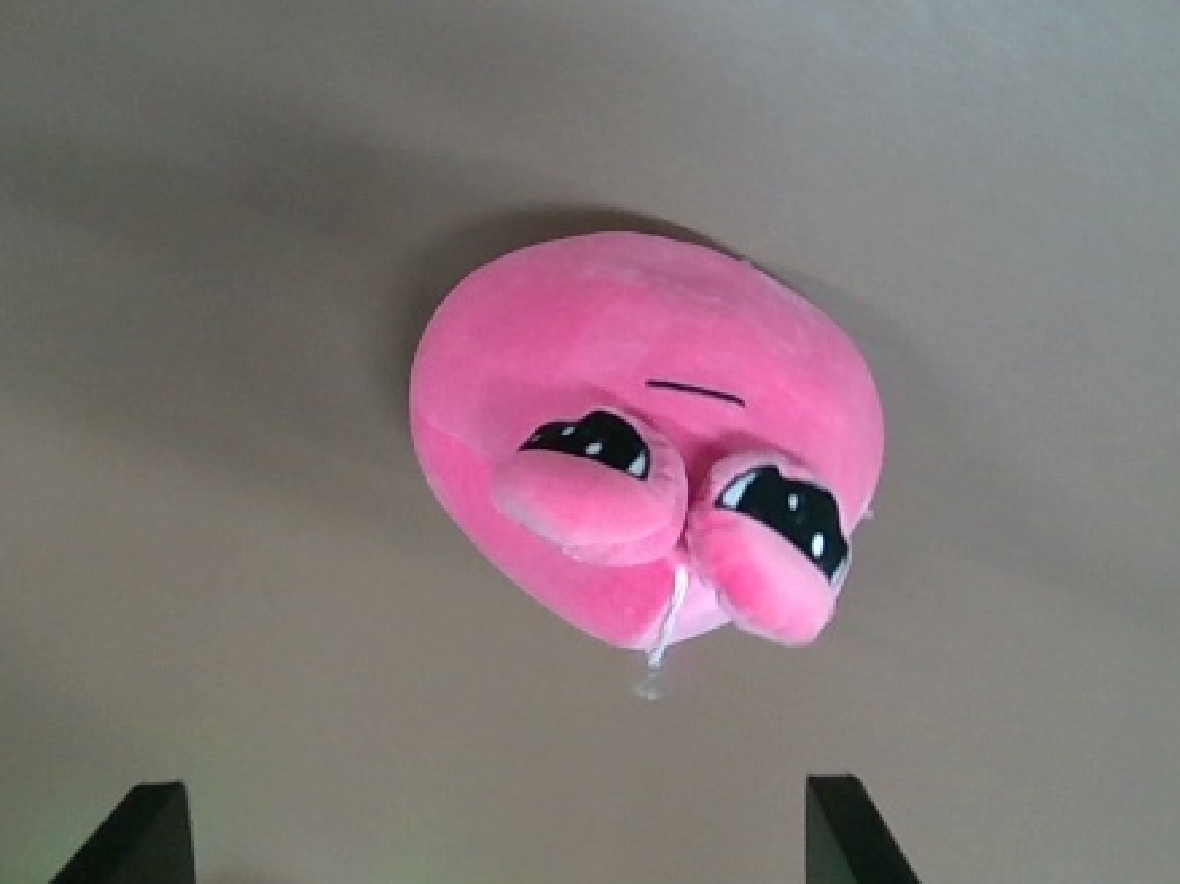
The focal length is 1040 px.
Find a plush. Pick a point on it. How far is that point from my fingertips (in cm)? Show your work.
Where the fingertips would meet: at (499, 796), depth ≈ 16.4 cm
Plush: at (649, 428), depth ≈ 33.1 cm
Forward = object depth − fingertip depth = 33.1 − 16.4 = 16.7 cm
Right of the fingertips ≈ 3.6 cm
Down from the fingertips ≈ -5.6 cm
Total distance = √(forward² + right² + down²) = √(16.7² + 3.6² + (-5.6)²) = 18.0 cm
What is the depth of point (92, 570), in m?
0.56
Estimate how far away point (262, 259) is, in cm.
47.7
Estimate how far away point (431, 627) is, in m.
0.55
